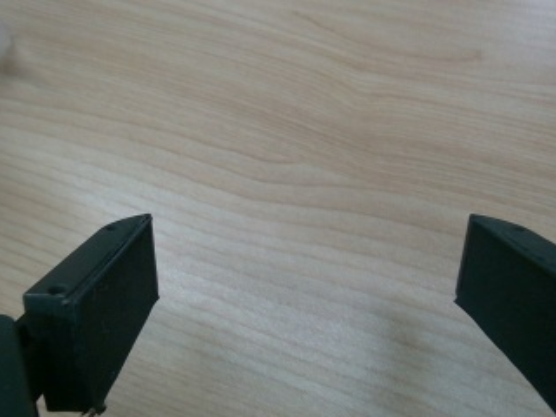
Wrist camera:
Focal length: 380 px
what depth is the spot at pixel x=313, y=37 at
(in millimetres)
190
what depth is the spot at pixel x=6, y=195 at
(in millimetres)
146
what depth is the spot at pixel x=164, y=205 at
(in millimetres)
143
